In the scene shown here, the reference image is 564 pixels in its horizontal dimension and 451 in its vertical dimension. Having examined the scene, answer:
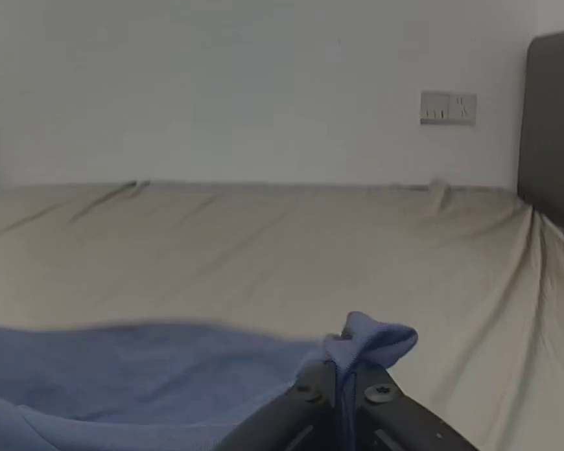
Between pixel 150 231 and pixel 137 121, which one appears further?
pixel 137 121

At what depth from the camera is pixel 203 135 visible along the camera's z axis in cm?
114.5

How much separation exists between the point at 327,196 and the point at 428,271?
0.464m

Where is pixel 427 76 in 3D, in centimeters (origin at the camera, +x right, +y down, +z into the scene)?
(41.7, -44.2, 96.4)

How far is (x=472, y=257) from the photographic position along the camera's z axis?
0.638m

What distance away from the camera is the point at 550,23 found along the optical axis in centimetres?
76.6

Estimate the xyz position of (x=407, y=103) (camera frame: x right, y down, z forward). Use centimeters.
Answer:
(36.4, -36.5, 100.5)

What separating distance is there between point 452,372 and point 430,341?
0.065 meters

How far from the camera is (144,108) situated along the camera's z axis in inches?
44.96

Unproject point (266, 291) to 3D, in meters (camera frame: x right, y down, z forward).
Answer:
(-0.027, 0.107, 0.594)

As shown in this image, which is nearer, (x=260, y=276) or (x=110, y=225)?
(x=260, y=276)

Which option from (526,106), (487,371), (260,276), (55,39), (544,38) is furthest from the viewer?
(55,39)

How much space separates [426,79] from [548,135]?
394mm

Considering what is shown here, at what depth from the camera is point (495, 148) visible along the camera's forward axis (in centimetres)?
100.6

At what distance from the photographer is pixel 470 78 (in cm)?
93.9

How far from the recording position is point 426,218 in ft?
2.744

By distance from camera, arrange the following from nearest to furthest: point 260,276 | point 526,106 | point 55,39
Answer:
point 260,276, point 526,106, point 55,39

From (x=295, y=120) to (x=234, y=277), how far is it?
23.89 inches

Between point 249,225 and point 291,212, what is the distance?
120mm

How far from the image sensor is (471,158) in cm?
103.3

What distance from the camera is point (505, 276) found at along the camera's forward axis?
55.6 cm

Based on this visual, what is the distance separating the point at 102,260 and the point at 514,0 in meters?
1.303

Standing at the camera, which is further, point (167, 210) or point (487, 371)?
point (167, 210)
